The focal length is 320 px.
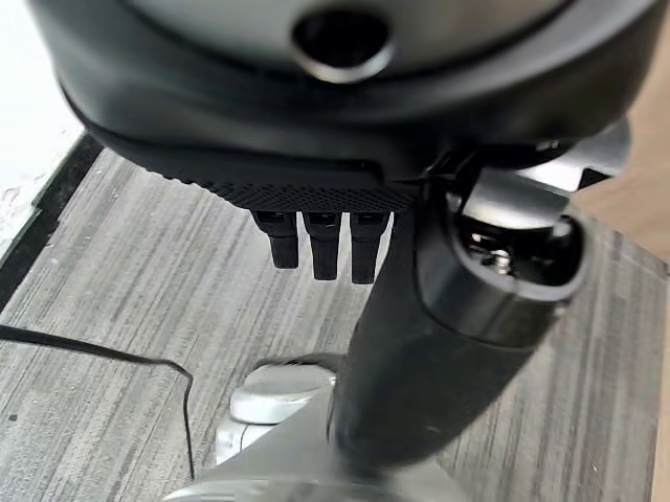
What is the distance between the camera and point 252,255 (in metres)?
0.490

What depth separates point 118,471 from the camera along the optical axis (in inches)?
16.01

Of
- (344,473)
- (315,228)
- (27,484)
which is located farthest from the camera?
(27,484)

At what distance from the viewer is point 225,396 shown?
1.435 ft

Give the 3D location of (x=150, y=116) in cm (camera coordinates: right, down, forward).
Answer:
(-3.1, -2.3, 4.9)

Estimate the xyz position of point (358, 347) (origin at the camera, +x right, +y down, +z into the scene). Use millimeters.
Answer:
(2, 20, 77)

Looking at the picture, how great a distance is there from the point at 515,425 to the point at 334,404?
50.4 centimetres

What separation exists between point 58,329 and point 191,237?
21.2cm

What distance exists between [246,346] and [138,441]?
0.583ft

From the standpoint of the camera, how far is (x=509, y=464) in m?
0.462

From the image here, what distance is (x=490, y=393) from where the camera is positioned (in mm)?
65

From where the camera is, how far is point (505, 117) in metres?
0.045

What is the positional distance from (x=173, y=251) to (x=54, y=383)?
0.226 m

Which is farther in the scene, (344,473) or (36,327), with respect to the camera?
(36,327)

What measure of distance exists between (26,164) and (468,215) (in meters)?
0.681

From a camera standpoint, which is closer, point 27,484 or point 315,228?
point 315,228

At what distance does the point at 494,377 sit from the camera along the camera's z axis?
0.197 ft

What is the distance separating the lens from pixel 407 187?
63mm

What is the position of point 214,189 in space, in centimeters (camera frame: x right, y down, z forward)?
(-3.1, -1.8, 7.3)

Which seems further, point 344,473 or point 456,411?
point 344,473

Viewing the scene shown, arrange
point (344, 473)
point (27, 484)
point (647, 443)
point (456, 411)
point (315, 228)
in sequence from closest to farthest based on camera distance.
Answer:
1. point (456, 411)
2. point (344, 473)
3. point (315, 228)
4. point (27, 484)
5. point (647, 443)

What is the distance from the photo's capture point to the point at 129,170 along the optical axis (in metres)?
0.497

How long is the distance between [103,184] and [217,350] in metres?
0.315
